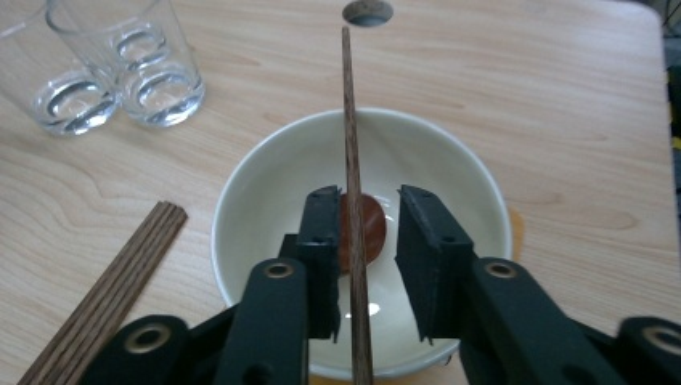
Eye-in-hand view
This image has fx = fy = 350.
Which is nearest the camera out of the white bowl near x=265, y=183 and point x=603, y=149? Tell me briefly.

The nearer one is the white bowl near x=265, y=183.

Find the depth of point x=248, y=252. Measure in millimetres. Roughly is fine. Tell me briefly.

Depth: 158 mm.

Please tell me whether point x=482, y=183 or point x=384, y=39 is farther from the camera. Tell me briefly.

point x=384, y=39

